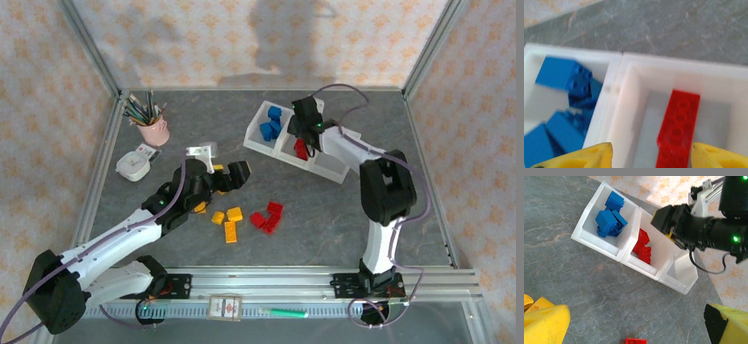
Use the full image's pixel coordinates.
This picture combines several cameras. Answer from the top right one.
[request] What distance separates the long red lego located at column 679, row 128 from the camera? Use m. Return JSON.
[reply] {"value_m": 0.153}
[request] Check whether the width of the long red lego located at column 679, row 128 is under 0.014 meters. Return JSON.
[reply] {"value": false}
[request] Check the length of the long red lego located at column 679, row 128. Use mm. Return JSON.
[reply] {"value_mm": 54}
